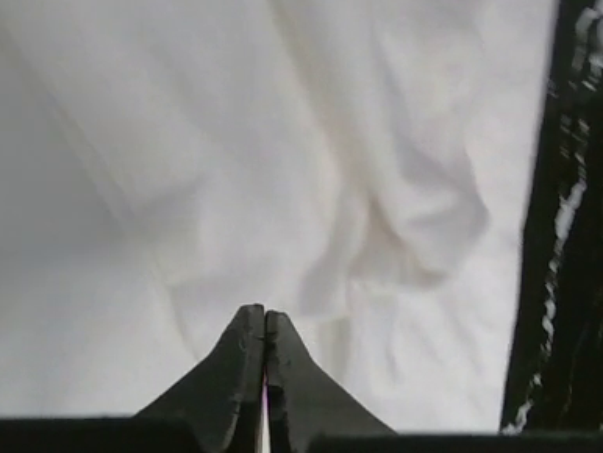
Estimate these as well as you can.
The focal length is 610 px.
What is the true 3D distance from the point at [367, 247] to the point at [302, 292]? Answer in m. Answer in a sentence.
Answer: The distance from the point at [367, 247] to the point at [302, 292] is 0.032 m.
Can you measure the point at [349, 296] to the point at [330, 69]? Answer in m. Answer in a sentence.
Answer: The point at [349, 296] and the point at [330, 69] sit about 0.082 m from each other.
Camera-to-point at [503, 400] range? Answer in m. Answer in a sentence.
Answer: The point at [503, 400] lies at roughly 0.322 m from the camera.
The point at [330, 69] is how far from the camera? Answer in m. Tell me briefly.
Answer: The point at [330, 69] sits 0.185 m from the camera.
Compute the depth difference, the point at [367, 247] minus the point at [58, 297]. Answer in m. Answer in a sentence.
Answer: The camera's distance to the point at [367, 247] is greater than its distance to the point at [58, 297] by 0.061 m.
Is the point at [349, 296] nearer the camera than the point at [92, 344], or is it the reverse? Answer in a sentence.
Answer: Out of the point at [349, 296] and the point at [92, 344], closest to the camera is the point at [92, 344].
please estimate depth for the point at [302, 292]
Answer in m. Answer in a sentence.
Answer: The estimated depth of the point at [302, 292] from the camera is 0.206 m.
